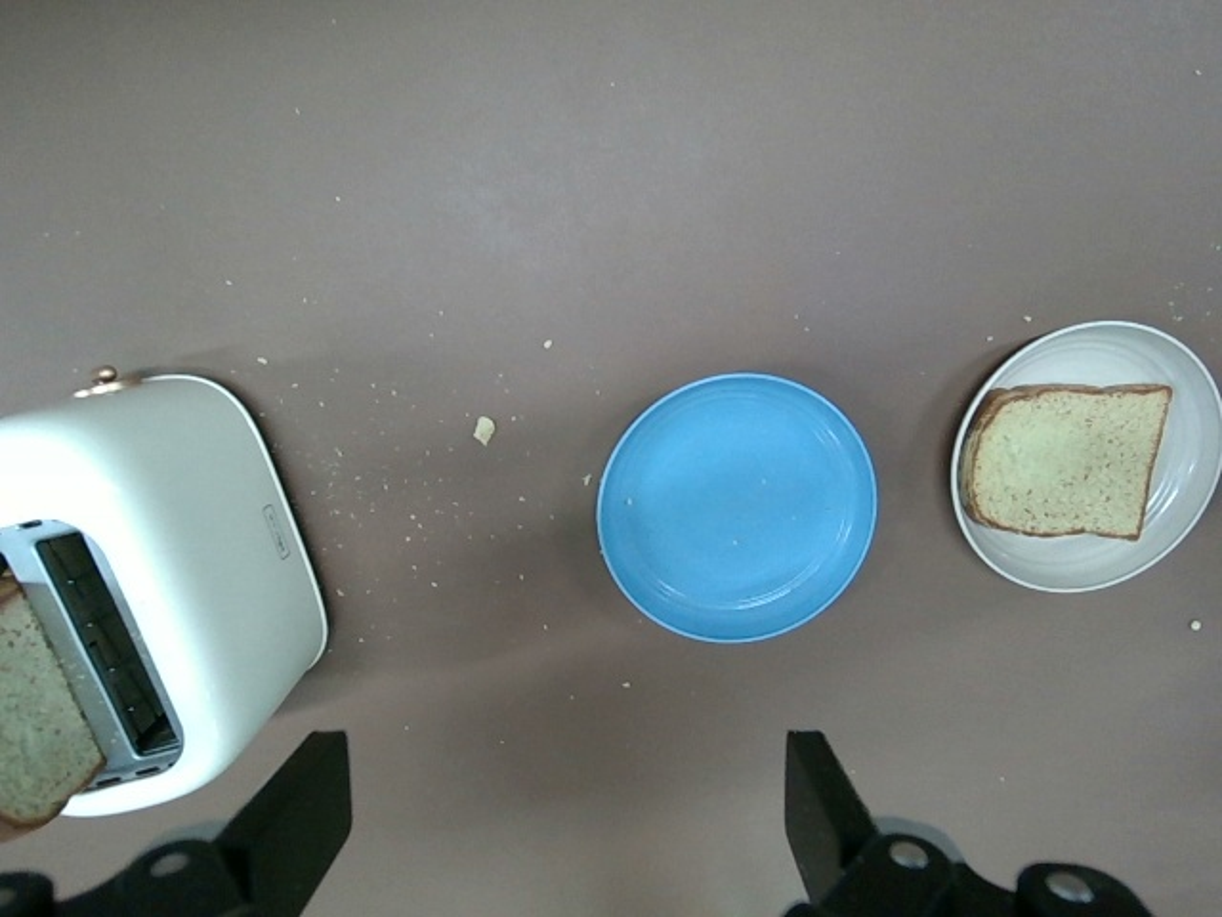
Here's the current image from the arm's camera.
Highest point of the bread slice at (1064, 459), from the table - 2.2 cm.
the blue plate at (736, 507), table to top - 1.6 cm.
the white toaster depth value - 37.5 cm.
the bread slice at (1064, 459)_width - 13.8 cm.
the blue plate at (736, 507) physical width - 19.8 cm.
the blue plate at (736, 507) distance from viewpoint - 53.9 cm.
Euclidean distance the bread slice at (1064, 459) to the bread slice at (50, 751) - 64.4 cm.
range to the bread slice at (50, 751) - 36.8 cm.
